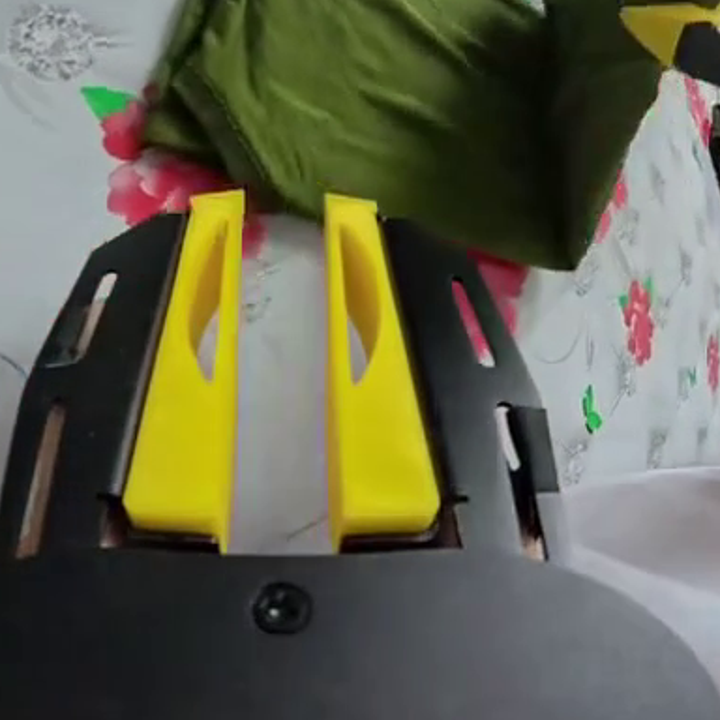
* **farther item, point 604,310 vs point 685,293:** point 685,293
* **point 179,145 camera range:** 20.2 cm
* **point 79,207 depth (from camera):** 18.6 cm
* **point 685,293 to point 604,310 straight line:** 28.2 cm
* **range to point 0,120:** 16.1 cm
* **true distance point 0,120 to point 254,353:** 14.9 cm
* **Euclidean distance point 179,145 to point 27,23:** 8.8 cm
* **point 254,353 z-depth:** 24.0 cm
